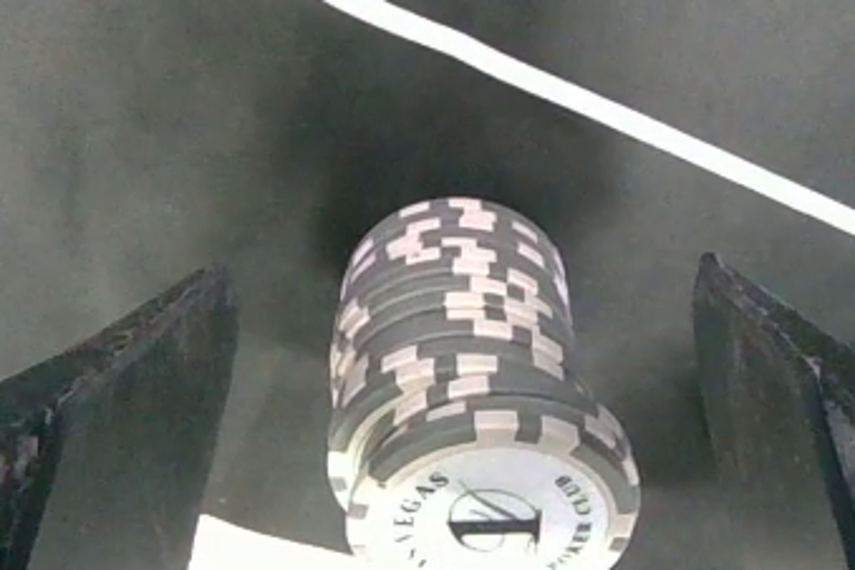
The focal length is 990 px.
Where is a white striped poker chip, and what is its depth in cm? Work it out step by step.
Location: (505, 505)
Edge pixels: (373, 454), (629, 537)
Size in pixels = √((629 - 373)² + (537 - 454)²) = 269 px
Actual size ≈ 3.9 cm
Distance from the camera = focal length × actual size / size in pixels = 990 × 3.9 / 269 = 14.4 cm
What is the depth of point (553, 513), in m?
0.136
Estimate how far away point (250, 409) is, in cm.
19.6
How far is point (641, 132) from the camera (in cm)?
16.7
